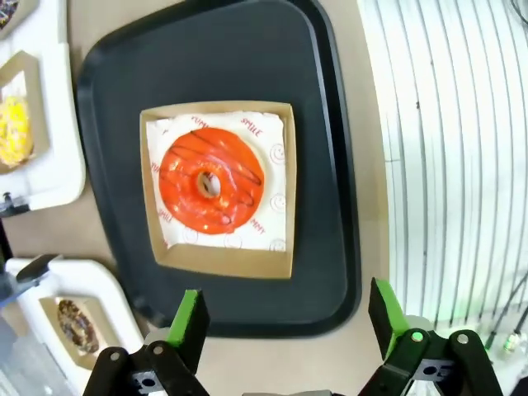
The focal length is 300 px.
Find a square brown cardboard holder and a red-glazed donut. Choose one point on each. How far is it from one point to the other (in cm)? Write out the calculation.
Square brown cardboard holder: at (228, 261), depth ≈ 26.9 cm
Red-glazed donut: at (215, 152), depth ≈ 23.1 cm
Difference in the image plane ≈ 9.4 cm
Depth difference = 26.9 − 23.1 = 3.8 cm
Distance = √(difference in the image plane² + depth difference²) = √(9.4² + 3.8²) = 10.1 cm
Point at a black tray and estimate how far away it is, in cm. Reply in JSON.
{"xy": [266, 49], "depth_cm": 23.3}
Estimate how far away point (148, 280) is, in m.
0.33
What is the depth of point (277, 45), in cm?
23.1
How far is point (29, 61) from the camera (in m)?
0.27
